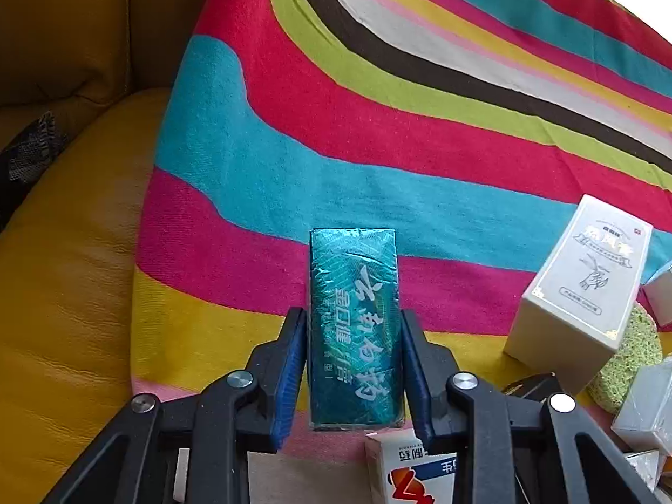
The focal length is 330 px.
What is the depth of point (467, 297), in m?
0.171
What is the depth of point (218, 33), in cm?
12.4
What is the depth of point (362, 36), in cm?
25.9
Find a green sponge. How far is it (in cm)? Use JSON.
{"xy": [612, 379], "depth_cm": 13.2}
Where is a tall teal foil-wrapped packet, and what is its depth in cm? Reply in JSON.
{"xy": [354, 340], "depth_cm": 9.7}
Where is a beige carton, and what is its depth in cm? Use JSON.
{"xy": [576, 305], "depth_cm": 11.4}
